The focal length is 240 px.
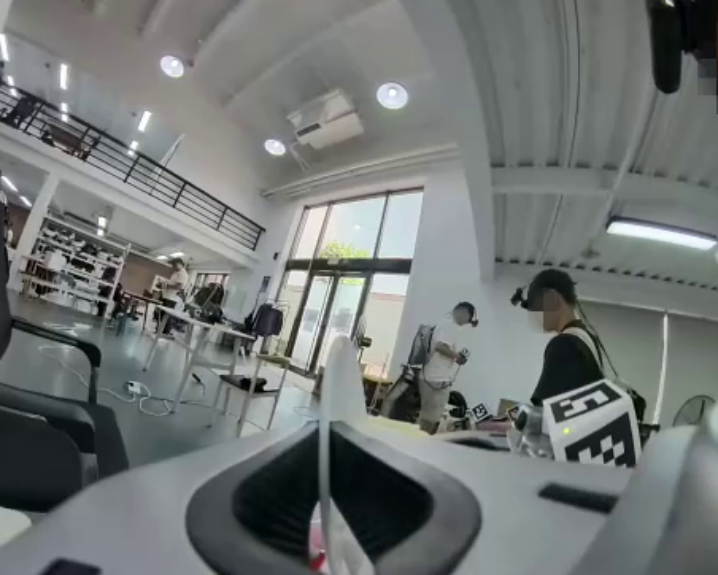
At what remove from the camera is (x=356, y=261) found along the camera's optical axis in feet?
17.472

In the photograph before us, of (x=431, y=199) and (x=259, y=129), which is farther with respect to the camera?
(x=259, y=129)

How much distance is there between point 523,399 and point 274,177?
25.376ft

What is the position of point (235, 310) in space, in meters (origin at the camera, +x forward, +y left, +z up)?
(6.103, 3.421, -0.616)

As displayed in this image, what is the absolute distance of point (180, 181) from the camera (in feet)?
14.758

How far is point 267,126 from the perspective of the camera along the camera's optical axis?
5.214 metres

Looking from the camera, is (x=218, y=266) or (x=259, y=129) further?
(x=218, y=266)

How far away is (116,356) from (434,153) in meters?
5.925

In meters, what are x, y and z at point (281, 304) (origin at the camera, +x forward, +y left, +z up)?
(5.706, 1.900, -0.403)

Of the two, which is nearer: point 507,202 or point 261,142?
point 507,202

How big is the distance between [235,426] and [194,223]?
5.015 meters

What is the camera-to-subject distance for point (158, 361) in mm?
2375

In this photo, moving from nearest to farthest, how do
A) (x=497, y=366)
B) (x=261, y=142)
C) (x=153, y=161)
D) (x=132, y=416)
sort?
(x=132, y=416)
(x=497, y=366)
(x=153, y=161)
(x=261, y=142)

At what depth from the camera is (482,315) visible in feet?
11.552

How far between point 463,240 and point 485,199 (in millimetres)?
2044

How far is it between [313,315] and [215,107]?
19.109 feet

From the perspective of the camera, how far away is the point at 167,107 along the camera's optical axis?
374.9 cm

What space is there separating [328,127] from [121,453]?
5798 millimetres

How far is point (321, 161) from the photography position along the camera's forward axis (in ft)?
19.337

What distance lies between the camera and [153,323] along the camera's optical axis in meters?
4.247

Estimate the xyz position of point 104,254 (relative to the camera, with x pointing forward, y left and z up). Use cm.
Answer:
(322.8, 504.2, 78.9)

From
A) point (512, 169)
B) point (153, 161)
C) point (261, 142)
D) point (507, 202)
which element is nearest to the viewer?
point (512, 169)

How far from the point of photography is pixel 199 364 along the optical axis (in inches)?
61.65
